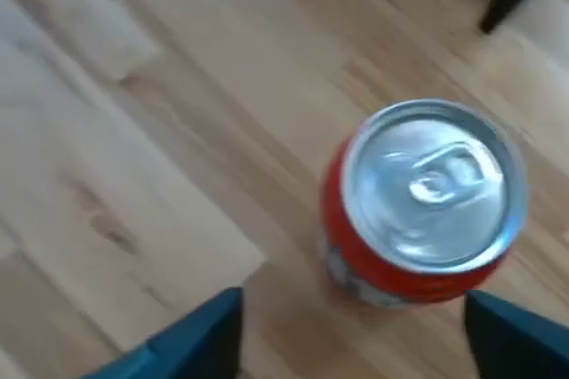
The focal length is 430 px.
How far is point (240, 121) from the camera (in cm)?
26.4
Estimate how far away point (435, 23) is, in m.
0.287
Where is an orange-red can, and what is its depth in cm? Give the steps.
Position in the image: (427, 204)
Opposite edges: (412, 101), (434, 302)
Apparent span = sqrt((434 - 412)**2 + (302 - 101)**2) = 202 px
Actual span ~ 6.5 cm
Depth = focal length * actual span / apparent span = 430 * 6.5 / 202 = 13.8 cm
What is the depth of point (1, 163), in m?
0.250
